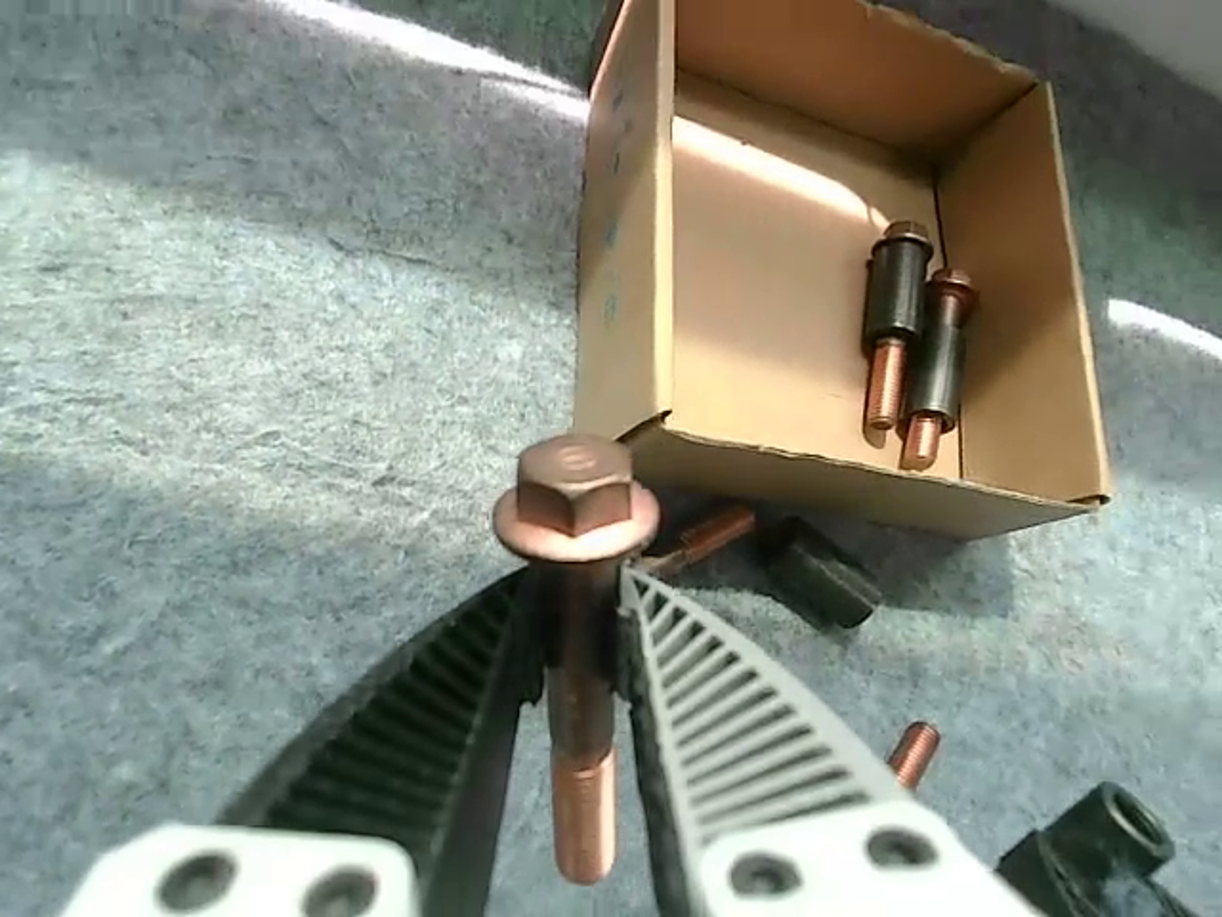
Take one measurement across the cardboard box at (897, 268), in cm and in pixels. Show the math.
Physical size ≈ 15.8 cm
Edge pixels: (578, 261), (1077, 273)
Apparent size = √((1077 - 578)² + (273 - 261)²) = 499 px
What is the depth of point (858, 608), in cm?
25.0
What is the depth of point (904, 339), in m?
0.286
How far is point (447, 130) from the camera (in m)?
0.253
